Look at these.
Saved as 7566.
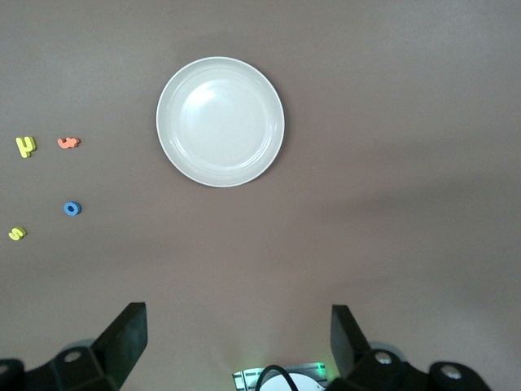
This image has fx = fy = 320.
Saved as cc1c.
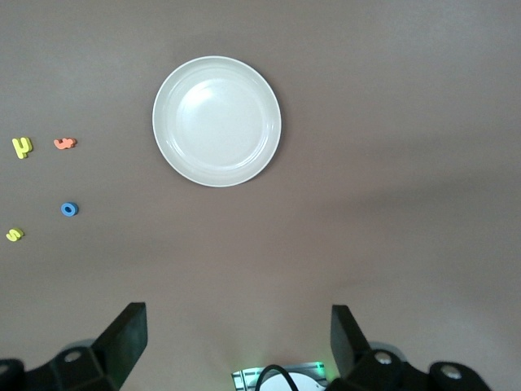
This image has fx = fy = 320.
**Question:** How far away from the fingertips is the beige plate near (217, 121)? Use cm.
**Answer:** 38.8

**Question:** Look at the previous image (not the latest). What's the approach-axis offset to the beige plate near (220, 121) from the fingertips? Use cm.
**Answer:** 35.9

